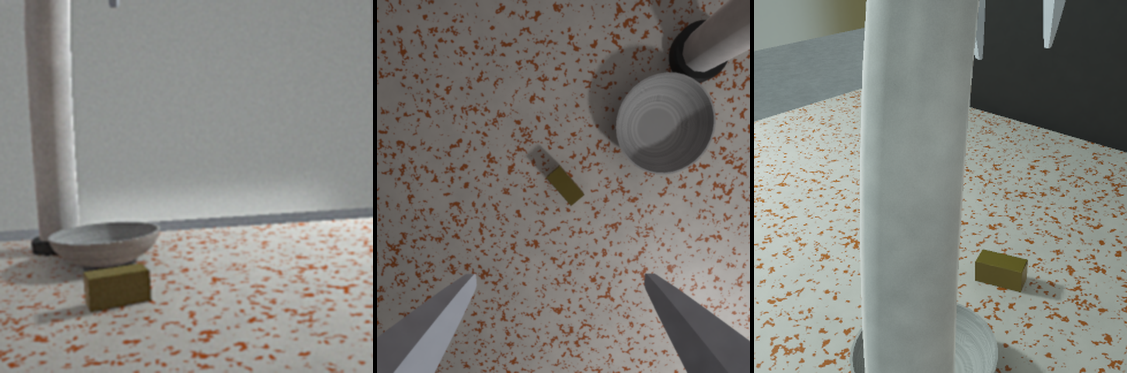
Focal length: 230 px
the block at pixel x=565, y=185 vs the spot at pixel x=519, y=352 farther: the spot at pixel x=519, y=352
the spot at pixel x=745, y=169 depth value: 415 millimeters
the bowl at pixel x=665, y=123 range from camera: 397 millimeters
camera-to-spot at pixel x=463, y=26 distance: 373 millimeters
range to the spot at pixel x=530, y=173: 412 millimeters
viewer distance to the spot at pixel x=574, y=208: 424 millimeters
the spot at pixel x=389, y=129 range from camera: 398 millimeters
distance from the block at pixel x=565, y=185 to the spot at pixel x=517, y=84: 190 millimeters
